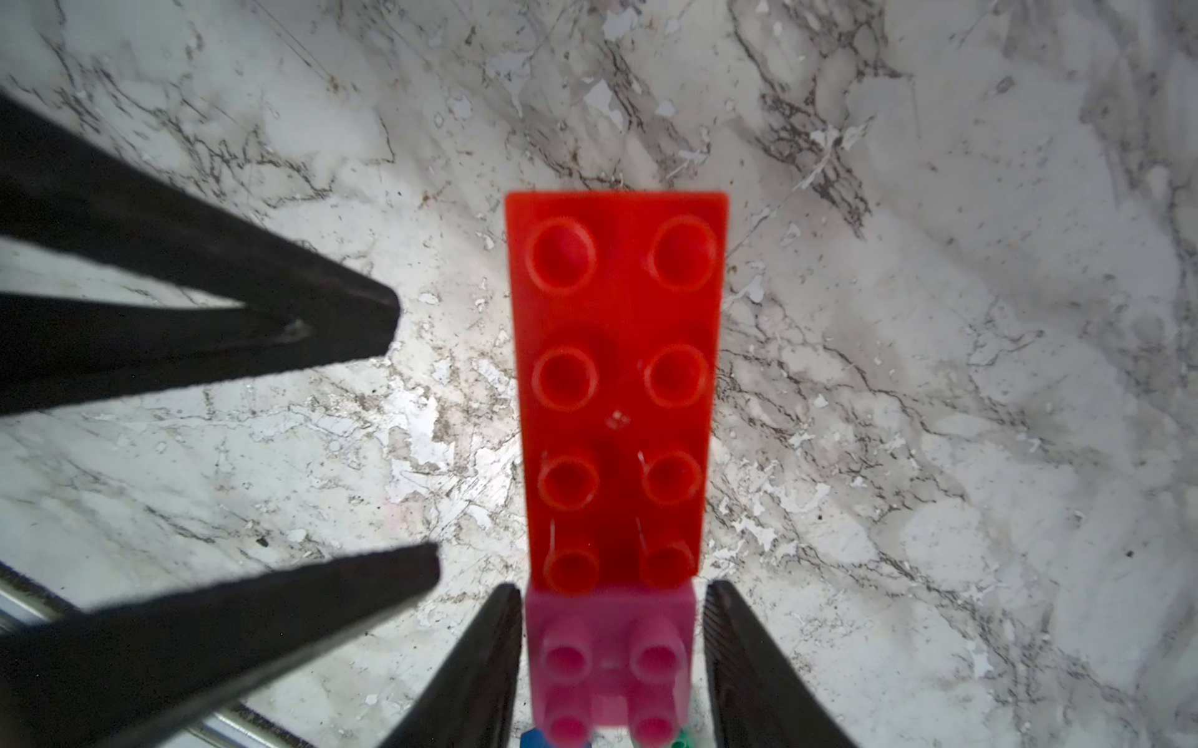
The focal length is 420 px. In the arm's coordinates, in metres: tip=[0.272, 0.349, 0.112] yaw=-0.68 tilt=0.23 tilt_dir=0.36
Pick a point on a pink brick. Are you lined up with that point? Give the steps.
Pink brick: at (610, 654)
Spot straight below the gripper: (604, 610)
Gap right in the picture ~ -0.001 m
Gap up in the picture ~ 0.007 m (measured in the arm's xy plane; from this camera angle, the point appears below the landing spot)
Picture right, in the arm's axes = (cos(yaw), sin(yaw)) = (cos(-0.68), sin(-0.68)) = (0.778, -0.629)
Picture up, in the arm's axes = (-sin(yaw), cos(yaw)) = (0.629, 0.778)
Move = gap right * picture right + gap up * picture up = -0.001 * (0.778, -0.629) + 0.007 * (0.629, 0.778) = (0.004, 0.006) m
Target = tip + move = (0.272, 0.349) + (0.004, 0.006) = (0.276, 0.355) m
Length of the move = sqrt(0.004**2 + 0.006**2) = 0.007 m
Lined up (within 0.02 m)? 0.007 < 0.02, so yes
